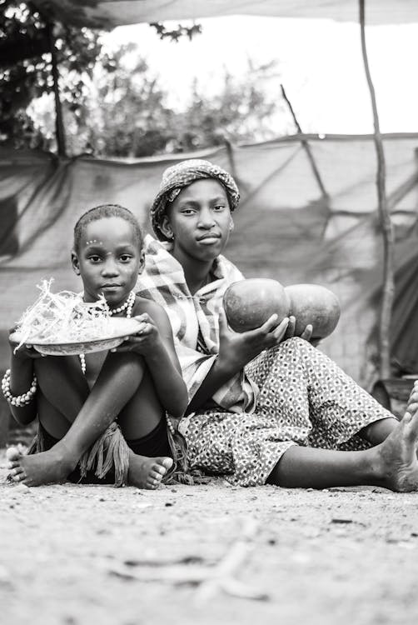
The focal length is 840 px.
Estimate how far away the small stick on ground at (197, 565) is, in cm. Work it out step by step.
Endpoints: (110, 571), (251, 550)
True span ~ 28.9 cm
Span in pixels = sqrt((251 - 110)**2 + (571 - 550)**2) = 143 px
Distance from the camera = focal length * true span / span in pixels = 840 * 28.9 / 143 = 169.8 cm
